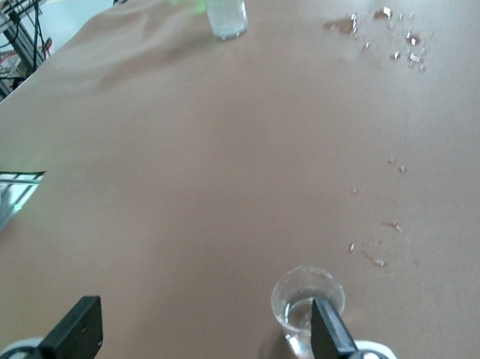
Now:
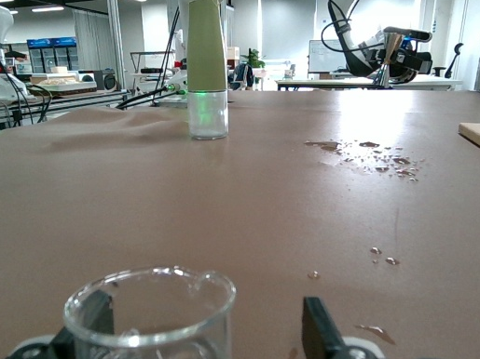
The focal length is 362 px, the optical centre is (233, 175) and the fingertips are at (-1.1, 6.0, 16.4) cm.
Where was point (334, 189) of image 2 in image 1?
[355, 93]
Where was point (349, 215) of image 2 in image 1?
[369, 124]
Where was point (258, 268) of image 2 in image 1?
[316, 191]
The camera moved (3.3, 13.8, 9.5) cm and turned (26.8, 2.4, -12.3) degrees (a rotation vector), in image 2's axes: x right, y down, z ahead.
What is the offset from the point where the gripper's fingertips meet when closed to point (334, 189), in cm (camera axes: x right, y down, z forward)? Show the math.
Match in image 1: (355, 93)
Lens distortion: small
Without the rotation = (355, 93) rotated by (-26.8, -2.4, 12.3) degrees = (337, 291)
Parallax in y = 291 - 189 = 102 px
Pixels from centre = 291 - 175 = 116 px
Depth = (focal length × move down - pixels from centre × move ahead) / parallax = (362 × 13.8 - 116 × 9.5) / 102 = (4995.6 - 1102) / 102 = 3893.6 / 102 = 38.2 cm
Right of the camera = (x - centre x) × depth / focal length = (334 - 233) × 38.2 / 362 = 10.7 cm
Down from the camera = (y - centre y) × depth / focal length = (189 - 175) × 38.2 / 362 = 1.5 cm
Offset = (right, down, depth) - fingertips = (10.7, 1.5, 38.2) - (-1.1, 6.0, 16.4) = (11.8, -4.5, 21.8) cm
If I closed now, would that point be between the fingertips? no
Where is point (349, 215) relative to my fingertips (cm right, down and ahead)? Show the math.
Match in image 1: (369, 124)
Lens distortion: small
Without the rotation = (369, 124) rotated by (-26.8, -2.4, 12.3) degrees = (349, 327)
Parallax in y = 327 - 215 = 112 px
Pixels from centre = 327 - 175 = 152 px
Depth = (focal length × move down - pixels from centre × move ahead) / parallax = (362 × 13.8 - 152 × 9.5) / 112 = (4995.6 - 1444) / 112 = 3551.6 / 112 = 31.7 cm
Right of the camera = (x - centre x) × depth / focal length = (349 - 233) × 31.7 / 362 = 10.2 cm
Down from the camera = (y - centre y) × depth / focal length = (215 - 175) × 31.7 / 362 = 3.5 cm
Offset = (right, down, depth) - fingertips = (10.2, 3.5, 31.7) - (-1.1, 6.0, 16.4) = (11.3, -2.5, 15.3) cm
If I closed now, would that point be between the fingertips? no
